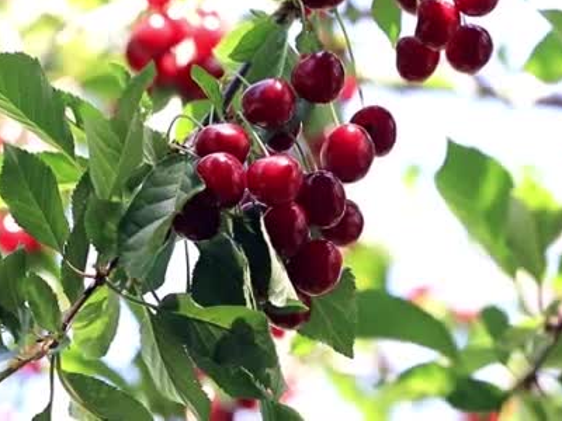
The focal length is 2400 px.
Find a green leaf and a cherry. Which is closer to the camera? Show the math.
Green leaf: at (478, 198), depth ≈ 102.6 cm
Cherry: at (347, 152), depth ≈ 77.2 cm
Comparison: 77.2 < 102.6
Closer to the camera: cherry
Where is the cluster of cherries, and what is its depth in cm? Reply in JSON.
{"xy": [444, 17], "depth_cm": 81.9}
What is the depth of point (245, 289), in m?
0.731
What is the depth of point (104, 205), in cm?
71.9
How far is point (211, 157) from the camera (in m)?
0.721
